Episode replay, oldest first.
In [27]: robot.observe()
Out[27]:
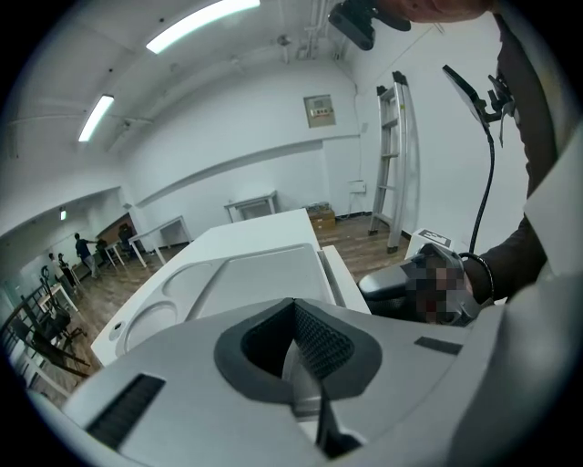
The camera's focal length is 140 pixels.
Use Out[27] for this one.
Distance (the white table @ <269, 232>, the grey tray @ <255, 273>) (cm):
36
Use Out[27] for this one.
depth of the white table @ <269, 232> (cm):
52
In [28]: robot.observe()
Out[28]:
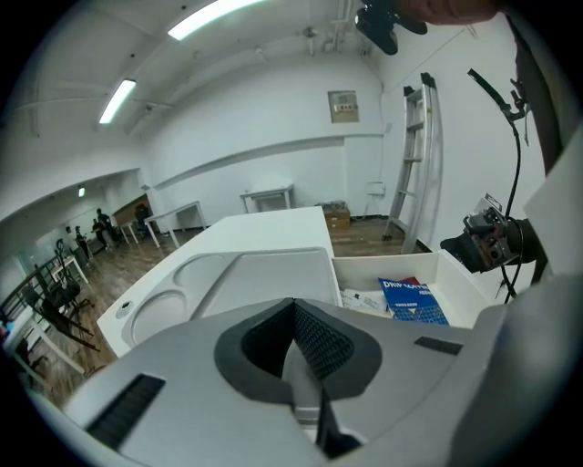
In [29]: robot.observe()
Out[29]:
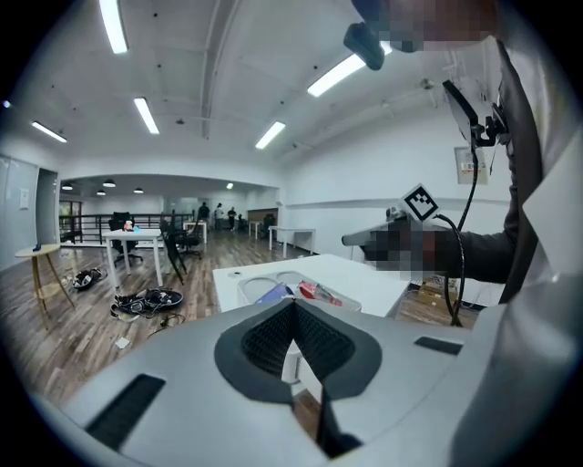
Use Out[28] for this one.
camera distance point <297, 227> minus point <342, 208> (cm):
-189
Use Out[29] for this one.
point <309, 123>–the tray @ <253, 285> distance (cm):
362
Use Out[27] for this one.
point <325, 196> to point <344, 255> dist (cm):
135
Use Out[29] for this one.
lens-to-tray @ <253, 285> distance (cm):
33
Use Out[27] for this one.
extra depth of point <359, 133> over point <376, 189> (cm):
40
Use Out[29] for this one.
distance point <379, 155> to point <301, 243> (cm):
312
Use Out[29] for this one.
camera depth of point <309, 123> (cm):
275
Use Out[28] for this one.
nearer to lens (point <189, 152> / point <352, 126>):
point <352, 126>
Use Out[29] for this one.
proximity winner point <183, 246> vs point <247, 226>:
point <183, 246>
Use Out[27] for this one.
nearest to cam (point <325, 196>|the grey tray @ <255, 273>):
grey tray @ <255, 273>
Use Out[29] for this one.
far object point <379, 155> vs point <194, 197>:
point <194, 197>
